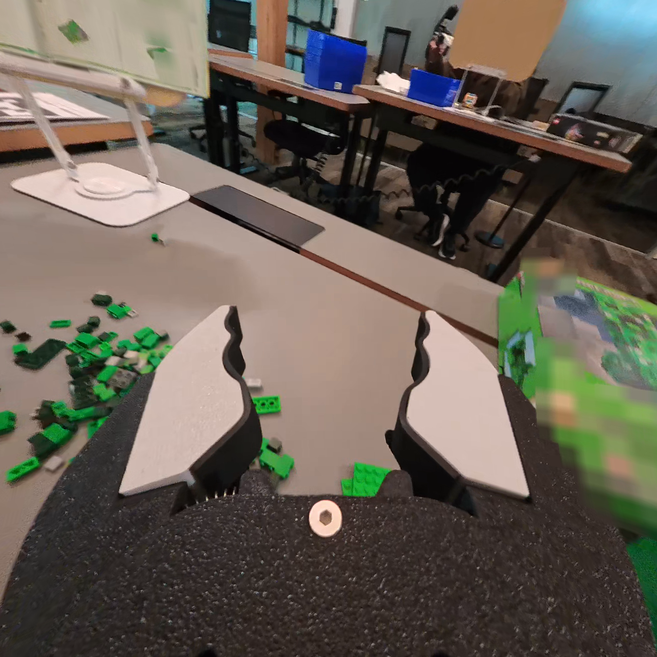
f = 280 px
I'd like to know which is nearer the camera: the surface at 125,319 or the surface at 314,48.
The surface at 125,319
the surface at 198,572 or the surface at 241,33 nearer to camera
The surface at 198,572
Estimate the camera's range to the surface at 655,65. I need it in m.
2.18 m
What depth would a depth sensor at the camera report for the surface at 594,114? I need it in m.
2.42 m
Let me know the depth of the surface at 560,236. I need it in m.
2.78 m
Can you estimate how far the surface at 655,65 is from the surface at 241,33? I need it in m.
3.41 m
